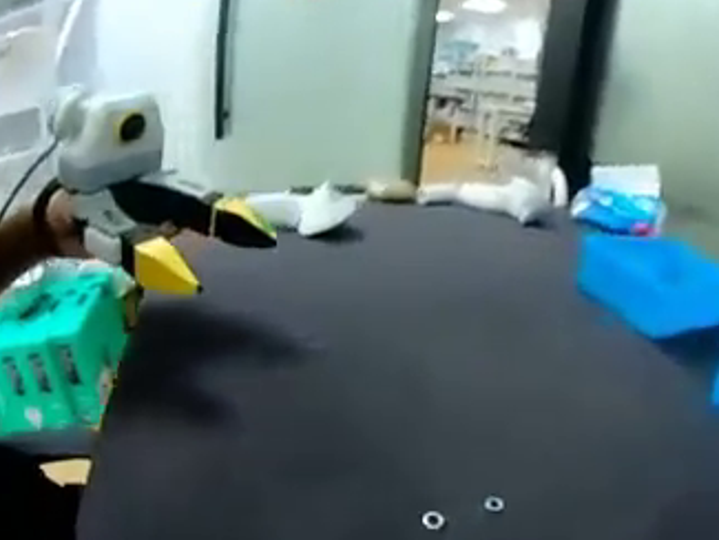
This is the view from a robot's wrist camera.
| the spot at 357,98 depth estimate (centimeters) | 168.7 |
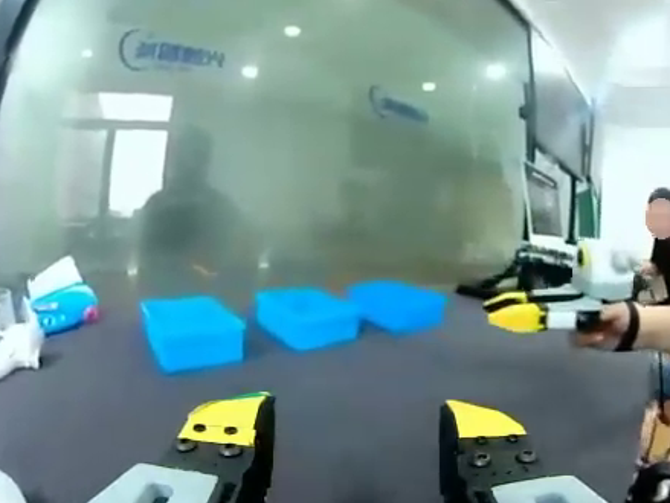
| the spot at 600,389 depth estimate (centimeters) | 27.9 |
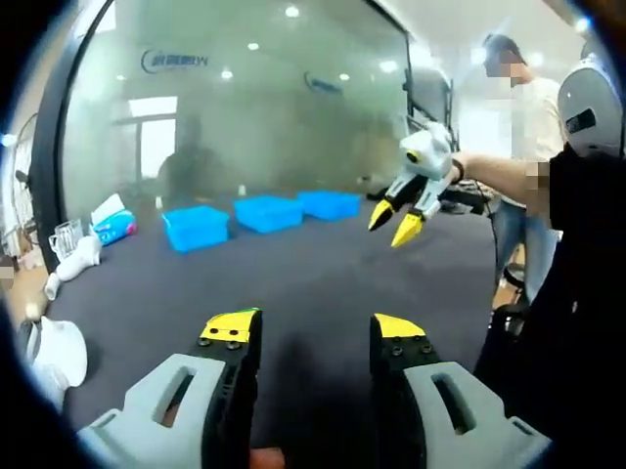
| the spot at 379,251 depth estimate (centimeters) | 34.3 |
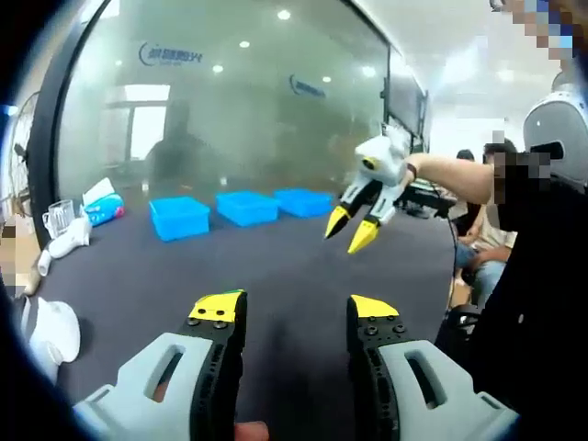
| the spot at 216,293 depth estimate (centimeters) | 21.0 |
